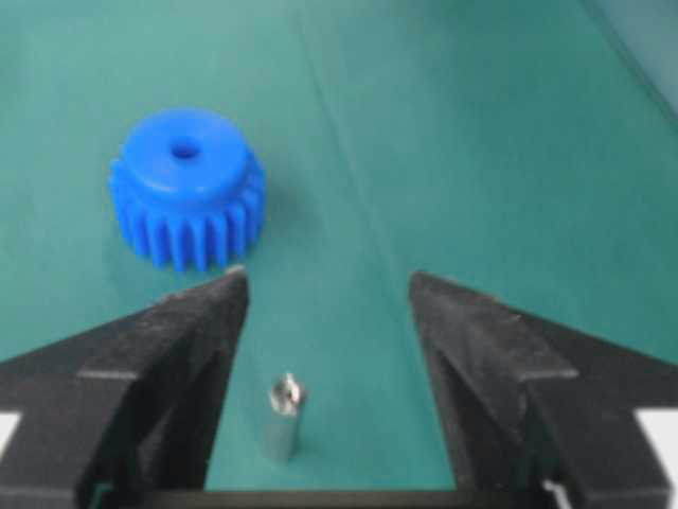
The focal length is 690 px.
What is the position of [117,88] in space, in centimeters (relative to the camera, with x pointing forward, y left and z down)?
(36.4, 11.5, -9.3)

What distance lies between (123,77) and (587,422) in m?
0.35

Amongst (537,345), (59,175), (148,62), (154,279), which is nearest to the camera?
(537,345)

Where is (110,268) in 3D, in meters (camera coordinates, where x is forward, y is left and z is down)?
(0.295, 0.096, 0.002)

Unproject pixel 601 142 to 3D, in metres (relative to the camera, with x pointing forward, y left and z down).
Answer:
(0.379, -0.147, -0.067)

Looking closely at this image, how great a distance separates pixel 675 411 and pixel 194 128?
0.812ft

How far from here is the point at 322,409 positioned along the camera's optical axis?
0.873ft

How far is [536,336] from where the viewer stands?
10.1 centimetres

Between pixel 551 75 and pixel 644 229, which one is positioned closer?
pixel 644 229

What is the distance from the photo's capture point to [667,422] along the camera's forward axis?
2.95 inches

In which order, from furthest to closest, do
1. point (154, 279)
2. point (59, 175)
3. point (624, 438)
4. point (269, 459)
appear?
point (59, 175), point (154, 279), point (269, 459), point (624, 438)

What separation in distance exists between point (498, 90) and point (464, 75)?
22mm

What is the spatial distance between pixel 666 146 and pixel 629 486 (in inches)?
14.31

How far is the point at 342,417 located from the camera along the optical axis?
26.6 centimetres

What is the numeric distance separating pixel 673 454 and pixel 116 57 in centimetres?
37.0

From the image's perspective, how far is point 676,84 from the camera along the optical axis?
40.3cm

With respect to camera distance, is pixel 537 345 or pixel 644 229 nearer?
pixel 537 345

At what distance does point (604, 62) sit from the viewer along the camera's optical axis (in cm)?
42.4

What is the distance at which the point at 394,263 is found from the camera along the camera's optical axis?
1.025ft

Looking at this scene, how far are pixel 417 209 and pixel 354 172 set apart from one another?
0.04 metres

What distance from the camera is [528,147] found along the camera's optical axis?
0.37m

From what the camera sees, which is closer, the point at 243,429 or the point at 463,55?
the point at 243,429

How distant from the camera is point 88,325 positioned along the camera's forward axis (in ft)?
0.91
